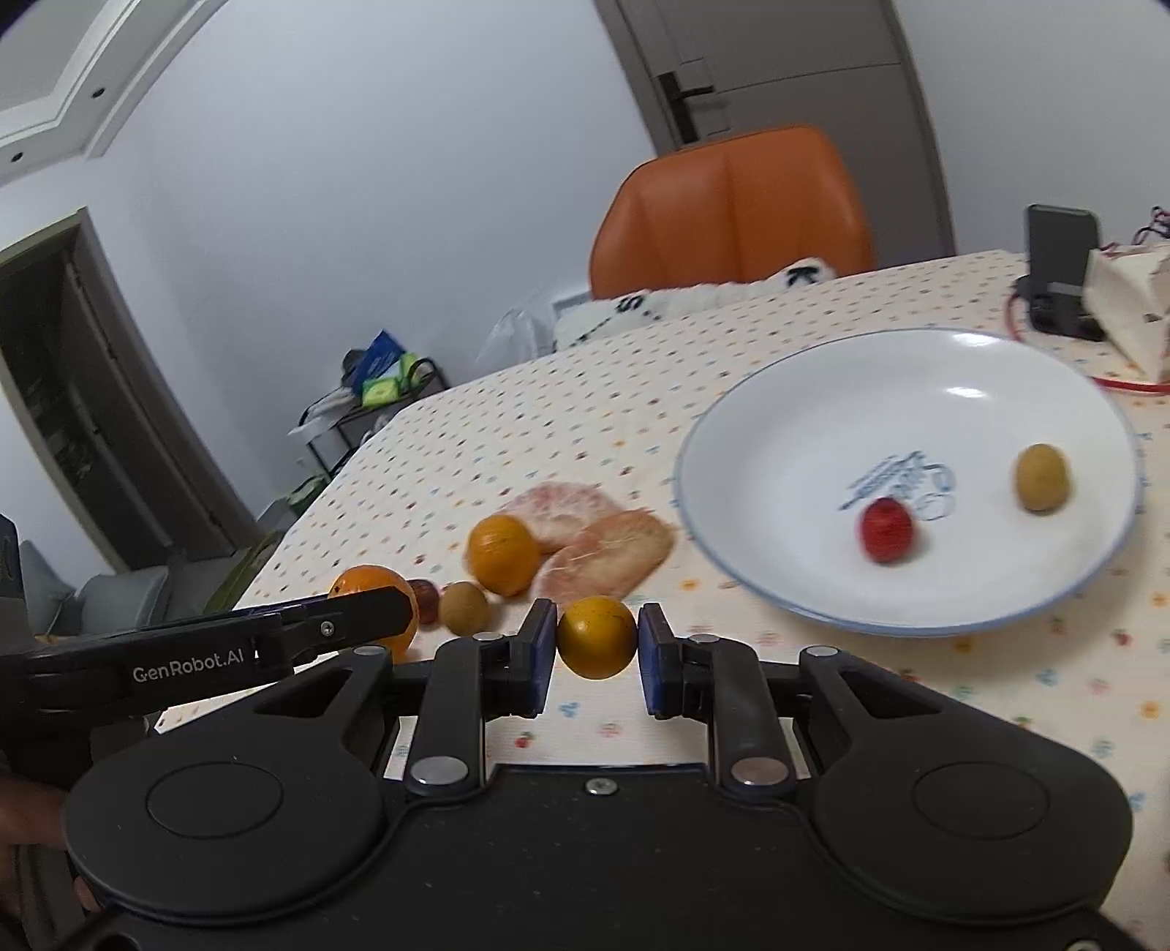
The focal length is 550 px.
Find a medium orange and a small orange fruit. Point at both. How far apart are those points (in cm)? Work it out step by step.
Medium orange: pixel (503, 554), depth ≈ 25.2 cm
Small orange fruit: pixel (597, 637), depth ≈ 12.3 cm
Difference in the image plane ≈ 4.5 cm
Depth difference = 25.2 - 12.3 = 12.9 cm
Distance = sqrt(difference in the image plane^2 + depth difference^2) = sqrt(4.5^2 + 12.9^2) = 13.7 cm
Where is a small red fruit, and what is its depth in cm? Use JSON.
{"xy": [887, 529], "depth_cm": 18.3}
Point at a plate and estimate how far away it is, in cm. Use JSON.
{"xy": [743, 573], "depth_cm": 17.8}
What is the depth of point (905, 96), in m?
1.139
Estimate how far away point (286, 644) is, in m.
0.127
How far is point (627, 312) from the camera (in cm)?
78.5
